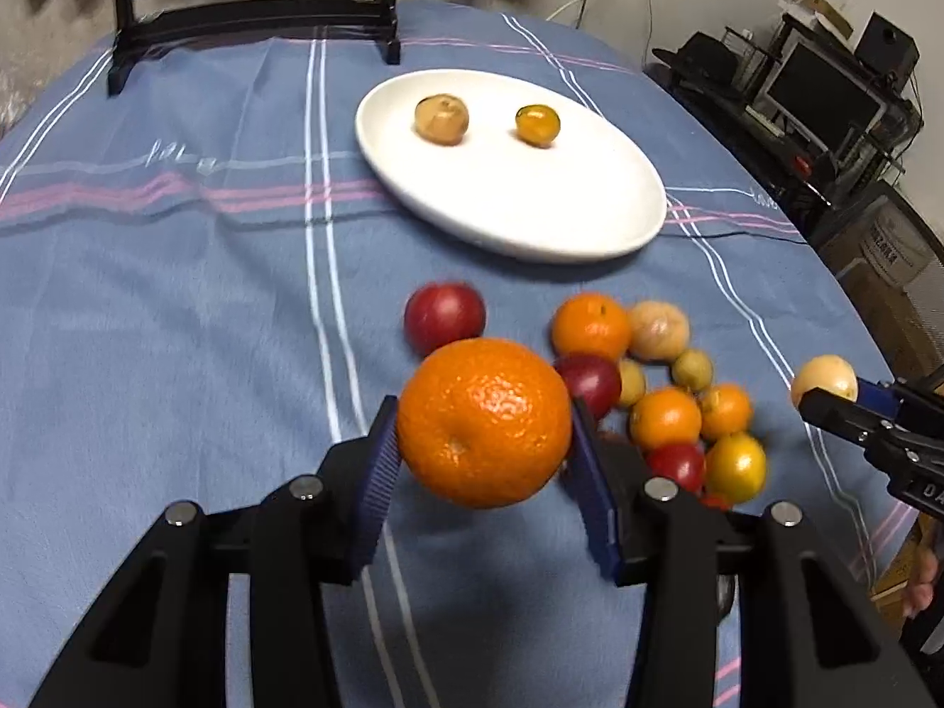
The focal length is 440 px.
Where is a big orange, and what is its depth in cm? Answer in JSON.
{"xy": [483, 427], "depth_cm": 9.8}
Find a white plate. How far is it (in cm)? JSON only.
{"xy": [586, 197], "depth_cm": 34.8}
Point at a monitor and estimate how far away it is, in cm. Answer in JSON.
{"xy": [815, 94], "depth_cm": 104.7}
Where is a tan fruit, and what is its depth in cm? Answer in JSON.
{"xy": [661, 331], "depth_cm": 23.8}
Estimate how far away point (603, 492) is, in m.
0.075
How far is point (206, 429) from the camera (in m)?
0.163
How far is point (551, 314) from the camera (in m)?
0.262
